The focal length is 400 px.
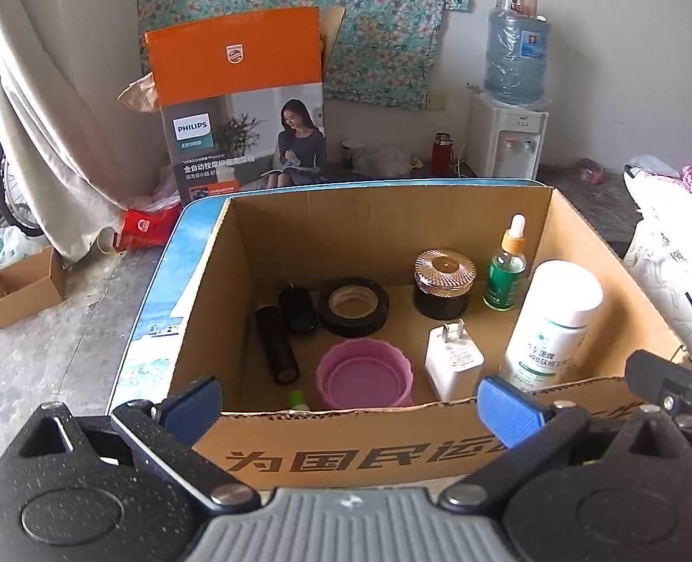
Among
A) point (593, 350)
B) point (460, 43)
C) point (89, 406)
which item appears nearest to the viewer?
point (593, 350)

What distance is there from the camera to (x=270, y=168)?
1105mm

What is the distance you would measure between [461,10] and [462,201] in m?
1.54

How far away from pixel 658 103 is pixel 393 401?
237.9 centimetres

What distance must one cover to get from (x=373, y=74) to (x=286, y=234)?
1470mm

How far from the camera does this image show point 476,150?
167.1 cm

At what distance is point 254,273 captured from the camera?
1.290 ft

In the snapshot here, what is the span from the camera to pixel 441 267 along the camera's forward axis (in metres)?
0.36

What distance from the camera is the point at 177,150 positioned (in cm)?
100.4

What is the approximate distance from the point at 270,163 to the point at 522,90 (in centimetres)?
108.8

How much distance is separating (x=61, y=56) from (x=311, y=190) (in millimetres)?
1182

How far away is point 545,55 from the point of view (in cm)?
128.4

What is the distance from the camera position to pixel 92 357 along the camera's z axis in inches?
37.45

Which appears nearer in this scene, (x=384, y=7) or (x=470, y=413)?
(x=470, y=413)

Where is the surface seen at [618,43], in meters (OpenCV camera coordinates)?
(1.363, -1.202, 1.368)

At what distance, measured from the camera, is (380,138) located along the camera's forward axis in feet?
5.74

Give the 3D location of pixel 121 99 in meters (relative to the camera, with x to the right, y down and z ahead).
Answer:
(-0.613, -0.500, 0.877)

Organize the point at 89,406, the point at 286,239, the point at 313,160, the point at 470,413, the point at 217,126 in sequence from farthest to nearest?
1. the point at 313,160
2. the point at 217,126
3. the point at 89,406
4. the point at 286,239
5. the point at 470,413

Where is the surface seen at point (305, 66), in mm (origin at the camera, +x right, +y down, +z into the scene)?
(-107, -562, 927)

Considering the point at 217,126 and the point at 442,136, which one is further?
the point at 442,136

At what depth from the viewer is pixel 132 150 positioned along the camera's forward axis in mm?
1331

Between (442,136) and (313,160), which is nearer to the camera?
(313,160)

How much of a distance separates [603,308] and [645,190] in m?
0.42
